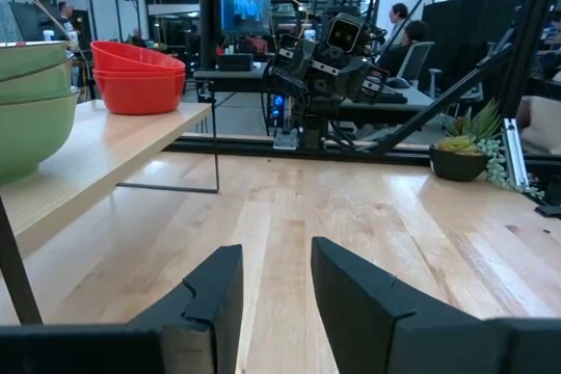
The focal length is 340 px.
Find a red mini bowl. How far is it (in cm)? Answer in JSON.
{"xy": [140, 97], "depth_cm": 40.6}
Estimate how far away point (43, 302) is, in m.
0.33
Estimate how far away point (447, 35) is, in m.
2.70
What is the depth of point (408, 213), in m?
0.50
